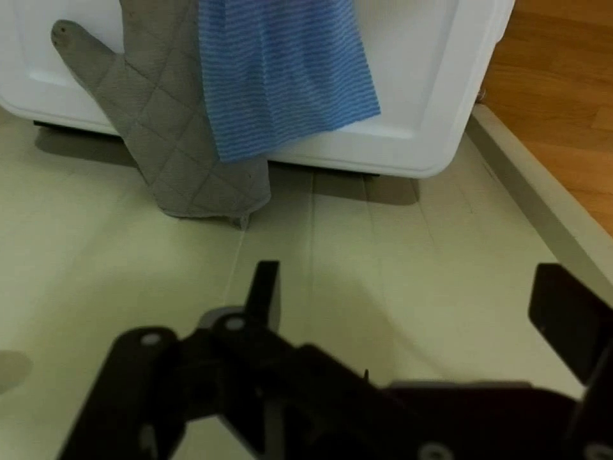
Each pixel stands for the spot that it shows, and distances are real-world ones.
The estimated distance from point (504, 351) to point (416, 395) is 16.8 inches.
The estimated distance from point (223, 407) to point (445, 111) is 20.7 inches.
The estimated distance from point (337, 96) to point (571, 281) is 17.3 inches.
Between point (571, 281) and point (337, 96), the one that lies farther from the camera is point (337, 96).
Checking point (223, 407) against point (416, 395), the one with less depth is point (416, 395).
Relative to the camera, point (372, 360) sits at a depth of 17.4 inches.
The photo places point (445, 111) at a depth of 22.4 inches.
